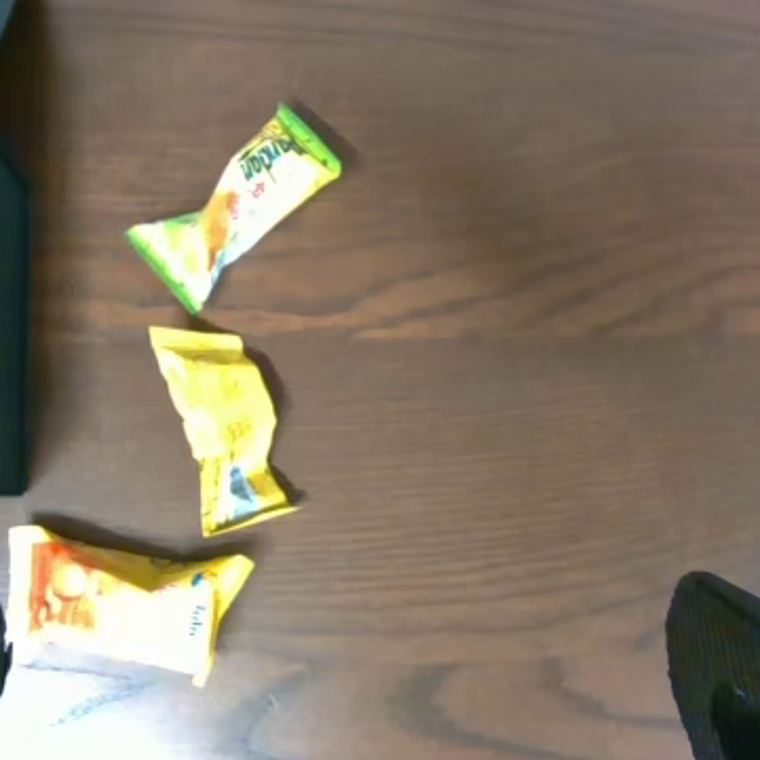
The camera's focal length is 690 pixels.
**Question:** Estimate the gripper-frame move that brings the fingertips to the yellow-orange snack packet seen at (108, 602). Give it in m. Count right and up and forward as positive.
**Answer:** (-0.104, -0.162, 0.179)

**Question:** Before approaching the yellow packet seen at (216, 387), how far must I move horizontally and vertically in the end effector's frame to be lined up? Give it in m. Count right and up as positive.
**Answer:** (-0.058, -0.081)

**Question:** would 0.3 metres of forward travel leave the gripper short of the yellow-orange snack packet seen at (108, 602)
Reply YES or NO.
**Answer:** NO.

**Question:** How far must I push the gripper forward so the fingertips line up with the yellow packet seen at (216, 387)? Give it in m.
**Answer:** 0.247

